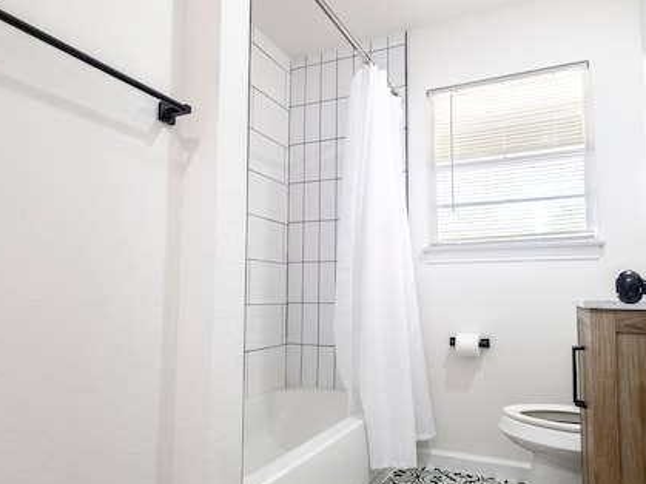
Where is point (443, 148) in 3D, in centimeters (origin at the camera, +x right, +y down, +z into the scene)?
(67, -51, 242)

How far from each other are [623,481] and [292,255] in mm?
2032

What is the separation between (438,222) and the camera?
2.37 metres

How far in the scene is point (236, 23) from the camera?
1155mm

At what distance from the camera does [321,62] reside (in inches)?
109

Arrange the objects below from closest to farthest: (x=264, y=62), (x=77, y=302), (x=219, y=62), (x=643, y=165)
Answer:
(x=77, y=302)
(x=219, y=62)
(x=643, y=165)
(x=264, y=62)

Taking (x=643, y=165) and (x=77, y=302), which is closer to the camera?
(x=77, y=302)

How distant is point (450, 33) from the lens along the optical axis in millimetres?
2415

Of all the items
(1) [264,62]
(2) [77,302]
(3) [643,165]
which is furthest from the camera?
(1) [264,62]

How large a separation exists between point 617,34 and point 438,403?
201cm

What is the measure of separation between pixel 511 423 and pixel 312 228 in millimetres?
1483

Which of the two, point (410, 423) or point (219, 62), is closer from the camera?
point (219, 62)

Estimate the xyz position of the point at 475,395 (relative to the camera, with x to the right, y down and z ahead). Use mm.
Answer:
(779, 779, 2171)

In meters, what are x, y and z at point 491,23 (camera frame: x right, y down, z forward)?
(0.90, -1.16, 2.32)

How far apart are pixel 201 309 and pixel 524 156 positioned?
1.86m

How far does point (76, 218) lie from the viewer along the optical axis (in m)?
0.90

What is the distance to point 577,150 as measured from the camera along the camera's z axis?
2101 millimetres

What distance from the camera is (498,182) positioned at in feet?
7.43

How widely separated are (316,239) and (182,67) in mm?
1561

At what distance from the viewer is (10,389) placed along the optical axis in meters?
0.78

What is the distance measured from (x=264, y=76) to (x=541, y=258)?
1822mm

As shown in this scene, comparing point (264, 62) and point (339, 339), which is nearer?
point (339, 339)

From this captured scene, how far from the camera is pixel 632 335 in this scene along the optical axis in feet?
2.84
